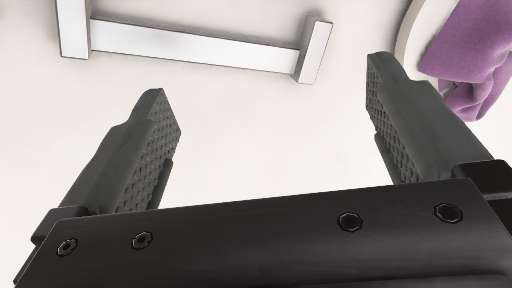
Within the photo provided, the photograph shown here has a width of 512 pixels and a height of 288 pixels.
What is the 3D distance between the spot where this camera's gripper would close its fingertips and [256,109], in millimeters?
149

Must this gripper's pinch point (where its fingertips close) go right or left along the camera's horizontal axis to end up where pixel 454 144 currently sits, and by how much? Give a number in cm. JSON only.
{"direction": "right", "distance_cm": 4.9}

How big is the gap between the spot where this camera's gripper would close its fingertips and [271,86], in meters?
0.14

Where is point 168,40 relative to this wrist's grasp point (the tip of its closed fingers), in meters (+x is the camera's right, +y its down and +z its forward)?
(-0.070, -0.055, 0.083)

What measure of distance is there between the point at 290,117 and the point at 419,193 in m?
0.26

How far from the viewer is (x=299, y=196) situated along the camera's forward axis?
6.8 cm

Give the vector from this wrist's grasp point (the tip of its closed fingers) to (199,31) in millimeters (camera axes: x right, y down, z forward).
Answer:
(-49, -66, 95)

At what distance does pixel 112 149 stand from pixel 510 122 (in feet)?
1.66

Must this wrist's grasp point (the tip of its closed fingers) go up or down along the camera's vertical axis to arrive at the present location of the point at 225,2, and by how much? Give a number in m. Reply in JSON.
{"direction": "up", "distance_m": 0.086}

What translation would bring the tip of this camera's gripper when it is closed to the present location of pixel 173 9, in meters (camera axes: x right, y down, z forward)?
(-0.066, -0.077, 0.081)

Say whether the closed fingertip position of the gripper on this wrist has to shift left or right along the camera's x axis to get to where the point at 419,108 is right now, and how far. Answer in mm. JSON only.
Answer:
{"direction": "right", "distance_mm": 47}

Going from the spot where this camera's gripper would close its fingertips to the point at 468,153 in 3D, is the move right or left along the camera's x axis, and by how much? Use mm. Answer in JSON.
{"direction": "right", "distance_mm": 50}

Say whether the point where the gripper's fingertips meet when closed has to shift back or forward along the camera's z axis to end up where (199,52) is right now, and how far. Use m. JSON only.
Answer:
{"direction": "forward", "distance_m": 0.095}

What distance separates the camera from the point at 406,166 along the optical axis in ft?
0.34

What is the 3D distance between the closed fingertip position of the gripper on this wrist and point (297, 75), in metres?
0.13

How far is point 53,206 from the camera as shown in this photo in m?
0.29

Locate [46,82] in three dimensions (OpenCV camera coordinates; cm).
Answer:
(-15.8, -4.6, 23.5)

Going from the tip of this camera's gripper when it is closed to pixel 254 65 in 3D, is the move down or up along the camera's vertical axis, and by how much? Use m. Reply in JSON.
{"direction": "up", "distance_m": 0.044}

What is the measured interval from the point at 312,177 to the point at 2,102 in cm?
30.1

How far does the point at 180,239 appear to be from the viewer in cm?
6.5
